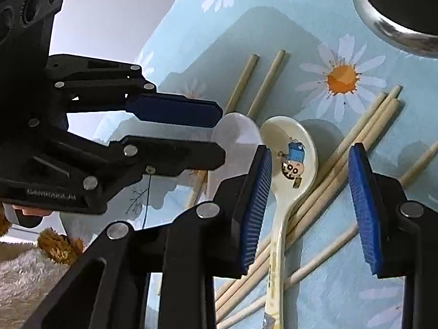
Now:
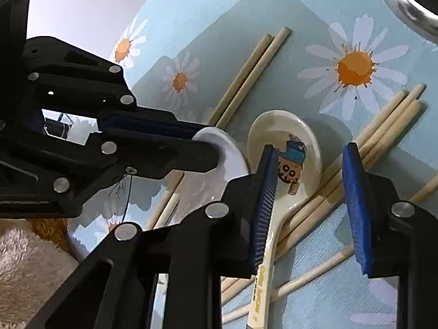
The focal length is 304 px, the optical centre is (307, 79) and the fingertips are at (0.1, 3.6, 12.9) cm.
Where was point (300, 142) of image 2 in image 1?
[299, 143]
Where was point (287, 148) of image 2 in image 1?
[289, 149]
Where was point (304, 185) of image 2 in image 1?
[305, 179]
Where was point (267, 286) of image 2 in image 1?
[280, 273]
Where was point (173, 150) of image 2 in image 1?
[186, 150]
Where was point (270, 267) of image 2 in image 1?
[281, 256]
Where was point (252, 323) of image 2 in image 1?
[269, 310]
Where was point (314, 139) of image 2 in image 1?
[310, 139]
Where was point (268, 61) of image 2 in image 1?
[268, 79]
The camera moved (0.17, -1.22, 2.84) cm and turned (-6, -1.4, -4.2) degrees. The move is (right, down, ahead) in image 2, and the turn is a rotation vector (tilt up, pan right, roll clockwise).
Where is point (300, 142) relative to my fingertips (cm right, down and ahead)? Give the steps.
Match in image 1: (299, 143)
Lens distortion: small
Corrected for the turn = (299, 143) rotated by (6, 1.4, 4.2) degrees = (303, 110)
Disparity in y = 110 - 142 = -32 px
Pixels from centre = 110 - 79 = 31 px
Depth = (focal length · move down - pixels from centre · move ahead) / disparity = (304 · (-1.22) - 31 · 2.84) / (-32) = (-370.88 - 88.04) / (-32) = -458.92 / (-32) = 14.3 cm
Right of the camera = (x - centre x) · depth / focal length = (300 - 307) · 14.3 / 304 = -0.3 cm
Down from the camera = (y - centre y) · depth / focal length = (142 - 79) · 14.3 / 304 = 3.0 cm
Offset = (right, down, depth) - fingertips = (-0.3, 3.0, 14.3) - (0.1, 3.6, 12.9) = (-0.4, -0.6, 1.4) cm
Between the fingers? maybe
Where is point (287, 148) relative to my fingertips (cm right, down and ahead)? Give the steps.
Match in image 1: (289, 149)
Lens distortion: small
Corrected for the turn = (289, 149) rotated by (6, 1.4, 4.2) degrees = (293, 115)
Disparity in y = 115 - 148 = -33 px
Pixels from centre = 115 - 79 = 36 px
Depth = (focal length · move down - pixels from centre · move ahead) / disparity = (304 · (-1.22) - 36 · 2.84) / (-33) = (-370.88 - 102.24) / (-33) = -473.12 / (-33) = 14.3 cm
Right of the camera = (x - centre x) · depth / focal length = (287 - 307) · 14.3 / 304 = -0.9 cm
Down from the camera = (y - centre y) · depth / focal length = (148 - 79) · 14.3 / 304 = 3.2 cm
Offset = (right, down, depth) - fingertips = (-0.9, 3.2, 14.3) - (0.1, 3.6, 12.9) = (-1.0, -0.4, 1.4) cm
Between the fingers? maybe
